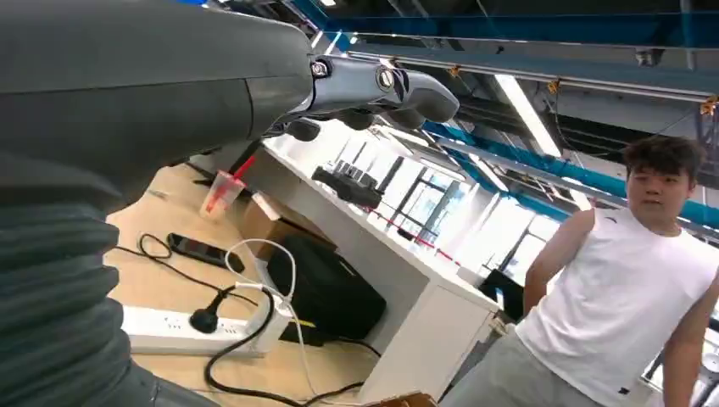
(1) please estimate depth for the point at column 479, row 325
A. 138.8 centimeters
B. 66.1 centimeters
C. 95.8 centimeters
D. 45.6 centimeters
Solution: B
